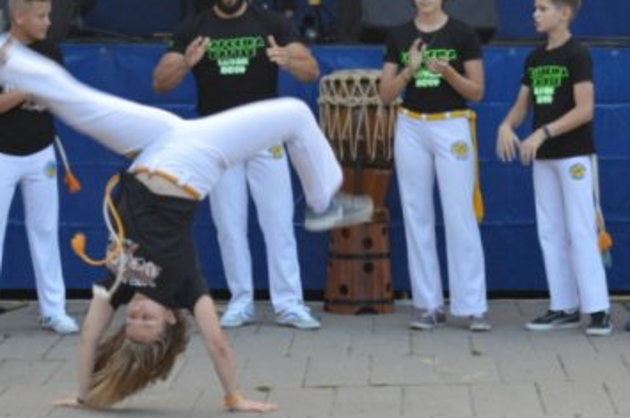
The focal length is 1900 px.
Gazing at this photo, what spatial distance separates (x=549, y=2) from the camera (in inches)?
392

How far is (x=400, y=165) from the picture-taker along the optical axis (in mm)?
10308

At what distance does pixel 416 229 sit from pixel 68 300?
7.70 ft

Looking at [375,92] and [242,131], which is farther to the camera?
[375,92]

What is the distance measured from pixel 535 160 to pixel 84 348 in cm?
311

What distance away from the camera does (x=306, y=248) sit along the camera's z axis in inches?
442

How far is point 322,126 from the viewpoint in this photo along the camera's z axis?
1080cm

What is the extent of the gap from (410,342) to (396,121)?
135cm

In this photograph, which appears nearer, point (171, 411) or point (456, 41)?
point (171, 411)

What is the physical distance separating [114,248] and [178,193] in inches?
13.7

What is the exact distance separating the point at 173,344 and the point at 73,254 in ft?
11.6

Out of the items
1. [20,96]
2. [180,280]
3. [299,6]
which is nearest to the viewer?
[180,280]

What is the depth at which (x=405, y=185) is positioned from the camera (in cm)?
1031

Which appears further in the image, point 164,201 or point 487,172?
point 487,172

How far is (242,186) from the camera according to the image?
34.4 feet

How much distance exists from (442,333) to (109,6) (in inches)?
177

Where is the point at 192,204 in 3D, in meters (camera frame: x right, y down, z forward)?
(-0.51, -0.02, 7.91)

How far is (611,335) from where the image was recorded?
1004cm

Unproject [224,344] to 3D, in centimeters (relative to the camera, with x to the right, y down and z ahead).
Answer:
(-38, 56, 786)

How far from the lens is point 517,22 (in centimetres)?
1330

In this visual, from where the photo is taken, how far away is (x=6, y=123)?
10016mm

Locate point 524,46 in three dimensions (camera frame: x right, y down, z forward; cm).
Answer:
(121, -94, 1099)

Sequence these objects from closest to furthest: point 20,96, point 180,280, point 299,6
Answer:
point 180,280 → point 20,96 → point 299,6
